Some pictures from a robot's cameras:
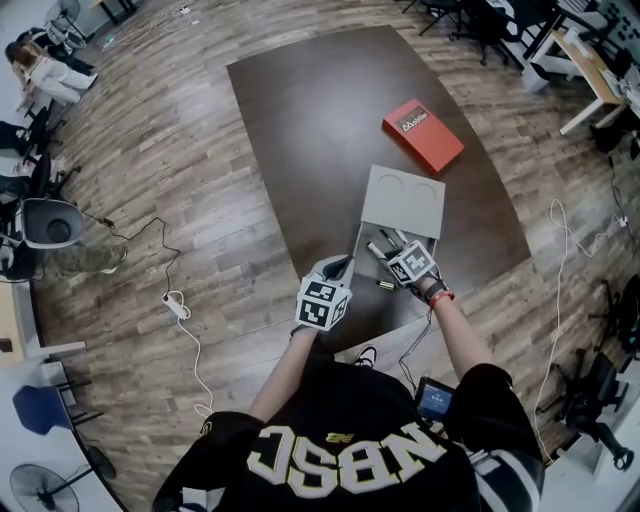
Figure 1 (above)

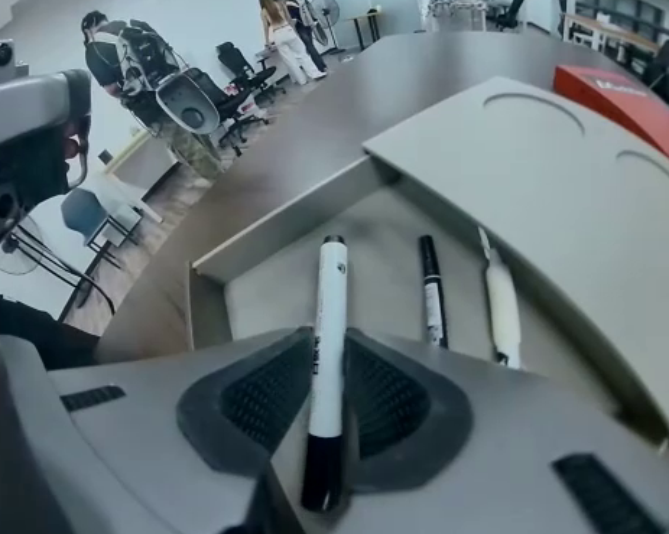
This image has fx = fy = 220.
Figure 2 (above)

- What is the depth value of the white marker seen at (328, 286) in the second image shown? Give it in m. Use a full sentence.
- The depth at the white marker seen at (328, 286) in the second image shown is 0.133 m.
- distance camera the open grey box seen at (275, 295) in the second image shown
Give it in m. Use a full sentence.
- Measured from the camera, the open grey box seen at (275, 295) in the second image shown is 0.144 m away.
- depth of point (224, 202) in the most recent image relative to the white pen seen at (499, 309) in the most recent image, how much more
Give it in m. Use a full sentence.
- Point (224, 202) in the most recent image is farther from the camera than the white pen seen at (499, 309) in the most recent image by 0.130 m.
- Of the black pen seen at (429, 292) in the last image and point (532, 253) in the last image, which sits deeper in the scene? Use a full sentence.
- Looking at the black pen seen at (429, 292) in the last image and point (532, 253) in the last image, the one further back is the black pen seen at (429, 292) in the last image.
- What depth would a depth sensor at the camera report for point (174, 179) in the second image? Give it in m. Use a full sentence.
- The estimated depth of point (174, 179) in the second image from the camera is 2.391 m.
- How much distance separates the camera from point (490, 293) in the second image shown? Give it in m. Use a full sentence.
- By my estimate, point (490, 293) in the second image shown is 0.100 m from the camera.
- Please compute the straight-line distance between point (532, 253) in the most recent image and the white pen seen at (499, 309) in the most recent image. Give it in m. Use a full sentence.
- The distance of point (532, 253) in the most recent image from the white pen seen at (499, 309) in the most recent image is about 0.035 m.
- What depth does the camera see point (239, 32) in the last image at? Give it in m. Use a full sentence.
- The range from the camera to point (239, 32) in the last image is 2.138 m.
